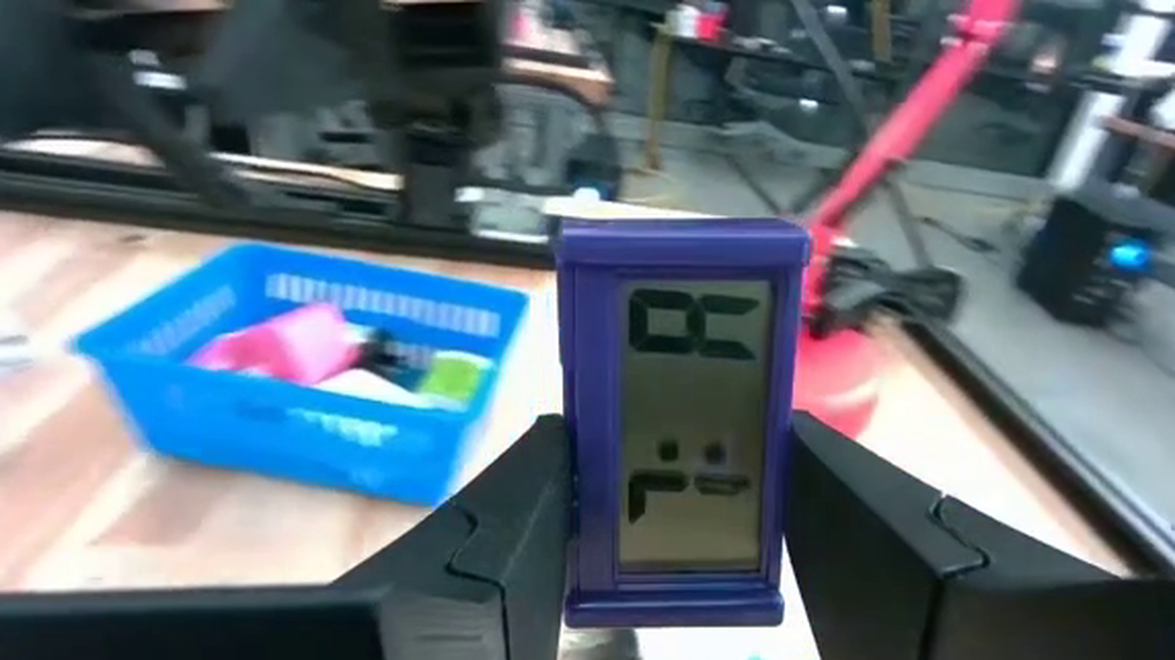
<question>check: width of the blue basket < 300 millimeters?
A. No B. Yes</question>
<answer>B</answer>
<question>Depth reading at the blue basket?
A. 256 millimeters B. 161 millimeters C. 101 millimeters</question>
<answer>A</answer>
